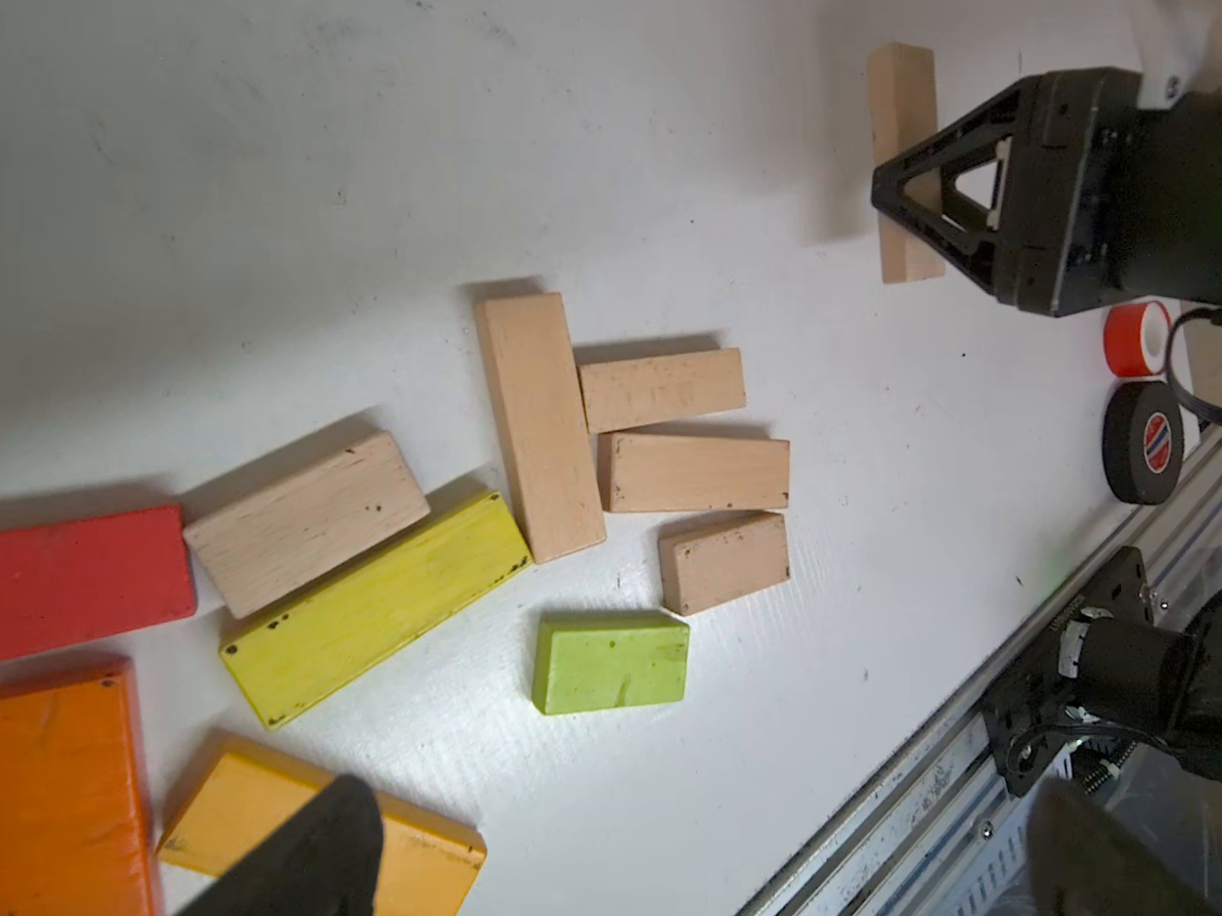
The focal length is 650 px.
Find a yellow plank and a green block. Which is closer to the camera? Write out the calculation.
Yellow plank: at (385, 600), depth ≈ 20.8 cm
Green block: at (613, 661), depth ≈ 25.0 cm
Depths: 20.8 < 25.0
Closer: yellow plank
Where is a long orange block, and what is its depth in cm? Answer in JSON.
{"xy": [59, 734], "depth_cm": 16.6}
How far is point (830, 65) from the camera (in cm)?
32.3
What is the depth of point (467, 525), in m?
0.221
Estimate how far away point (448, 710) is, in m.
0.231
